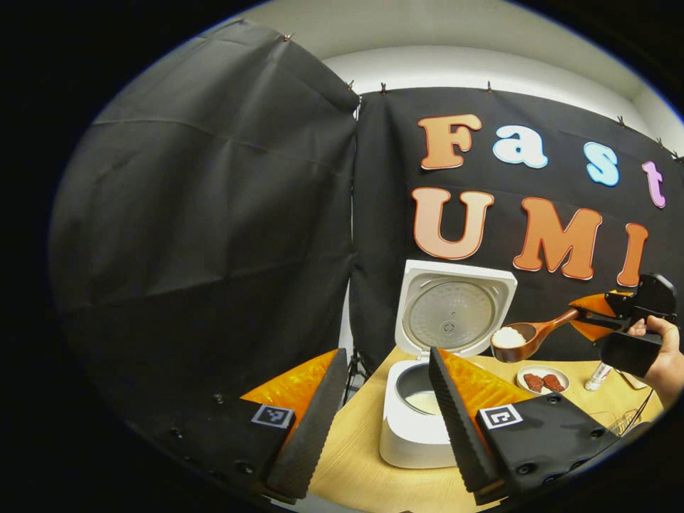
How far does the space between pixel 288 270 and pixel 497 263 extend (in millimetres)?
756

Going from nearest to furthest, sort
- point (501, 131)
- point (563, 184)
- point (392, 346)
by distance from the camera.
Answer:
point (563, 184) → point (501, 131) → point (392, 346)

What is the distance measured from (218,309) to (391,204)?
829 mm

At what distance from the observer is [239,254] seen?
56.0cm

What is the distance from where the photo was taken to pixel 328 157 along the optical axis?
0.854 meters

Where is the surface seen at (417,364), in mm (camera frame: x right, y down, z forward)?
(152, 266, 421)

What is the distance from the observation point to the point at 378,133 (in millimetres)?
973

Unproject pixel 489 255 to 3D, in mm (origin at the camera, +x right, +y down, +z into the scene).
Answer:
(545, -6, 723)

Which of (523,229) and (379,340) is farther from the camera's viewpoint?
(379,340)

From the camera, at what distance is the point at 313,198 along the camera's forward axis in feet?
2.636

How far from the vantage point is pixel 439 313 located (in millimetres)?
430

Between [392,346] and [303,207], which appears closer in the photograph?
[303,207]

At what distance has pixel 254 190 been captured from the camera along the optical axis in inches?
22.52

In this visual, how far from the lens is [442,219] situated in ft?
2.741

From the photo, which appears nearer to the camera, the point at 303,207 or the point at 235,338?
the point at 235,338

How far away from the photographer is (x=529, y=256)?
0.623m

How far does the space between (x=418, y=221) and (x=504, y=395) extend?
905 millimetres

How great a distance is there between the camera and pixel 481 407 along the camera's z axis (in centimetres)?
6.1

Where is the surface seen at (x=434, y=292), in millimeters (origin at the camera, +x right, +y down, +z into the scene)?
(181, 82, 417)

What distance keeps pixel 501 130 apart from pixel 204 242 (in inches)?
44.45

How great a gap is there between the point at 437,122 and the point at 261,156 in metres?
0.774

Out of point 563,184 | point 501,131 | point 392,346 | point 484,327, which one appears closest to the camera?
point 484,327

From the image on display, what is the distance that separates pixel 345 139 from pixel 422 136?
359 millimetres
